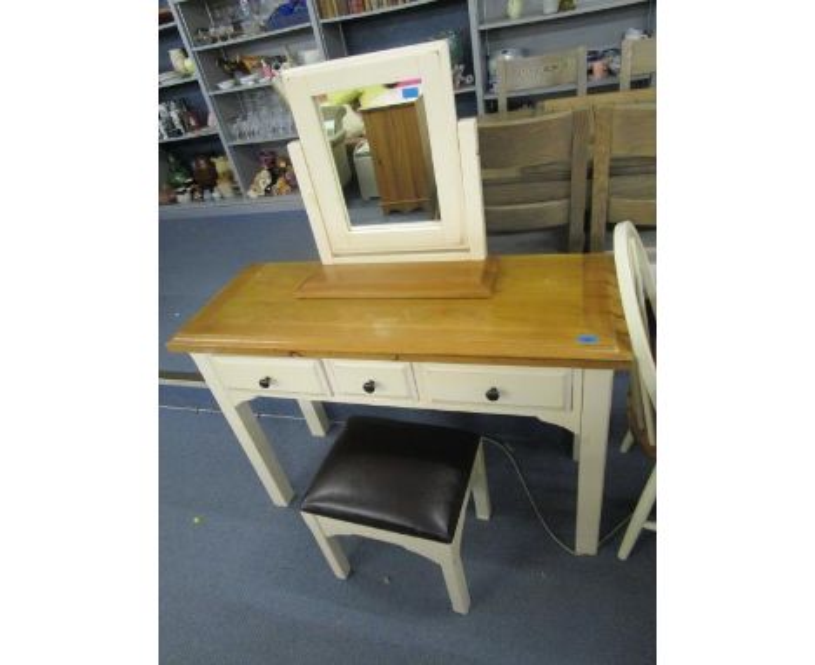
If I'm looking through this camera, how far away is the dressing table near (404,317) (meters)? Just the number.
1.58

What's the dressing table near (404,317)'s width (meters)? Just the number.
1.10

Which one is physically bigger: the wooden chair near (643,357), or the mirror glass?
wooden chair

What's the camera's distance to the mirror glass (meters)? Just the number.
1.73

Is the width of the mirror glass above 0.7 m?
nope

